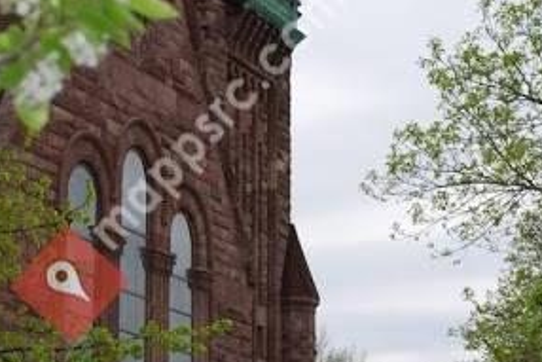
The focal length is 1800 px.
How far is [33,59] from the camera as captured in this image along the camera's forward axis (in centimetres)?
473

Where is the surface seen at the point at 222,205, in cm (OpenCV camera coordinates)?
(-88, 45, 3266)

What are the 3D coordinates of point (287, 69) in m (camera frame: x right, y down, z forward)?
(0.38, -2.68, 43.08)

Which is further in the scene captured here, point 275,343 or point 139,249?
point 275,343

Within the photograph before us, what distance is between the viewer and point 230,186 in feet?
109

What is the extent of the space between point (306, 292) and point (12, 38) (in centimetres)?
3738

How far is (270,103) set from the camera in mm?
42378

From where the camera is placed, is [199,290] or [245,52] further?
[245,52]

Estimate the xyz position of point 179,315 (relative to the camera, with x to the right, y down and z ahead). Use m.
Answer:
(-1.57, 2.31, 30.79)

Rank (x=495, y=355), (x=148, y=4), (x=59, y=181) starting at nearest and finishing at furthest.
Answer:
(x=148, y=4) < (x=495, y=355) < (x=59, y=181)

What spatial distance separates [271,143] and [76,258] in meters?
15.8

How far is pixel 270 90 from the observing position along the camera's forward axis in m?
42.2

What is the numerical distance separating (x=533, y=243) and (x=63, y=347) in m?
20.4

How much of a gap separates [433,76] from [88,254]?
6732mm

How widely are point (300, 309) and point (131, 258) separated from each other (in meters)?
13.0

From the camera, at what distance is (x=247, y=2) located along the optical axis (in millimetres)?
38957

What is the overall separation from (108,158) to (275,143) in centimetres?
1417

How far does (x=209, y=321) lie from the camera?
103 ft

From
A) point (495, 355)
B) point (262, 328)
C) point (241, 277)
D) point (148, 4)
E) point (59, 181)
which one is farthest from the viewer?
point (262, 328)

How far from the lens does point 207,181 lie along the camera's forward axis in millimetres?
32140

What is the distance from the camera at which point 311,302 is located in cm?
4200

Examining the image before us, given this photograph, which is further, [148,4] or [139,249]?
[139,249]

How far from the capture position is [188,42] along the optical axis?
31868mm
